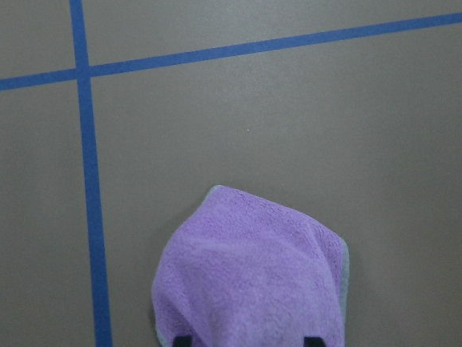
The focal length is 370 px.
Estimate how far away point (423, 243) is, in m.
0.254
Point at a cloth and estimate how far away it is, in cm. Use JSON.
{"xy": [248, 276], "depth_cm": 19.3}
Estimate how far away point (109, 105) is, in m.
0.279
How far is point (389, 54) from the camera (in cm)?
30.2
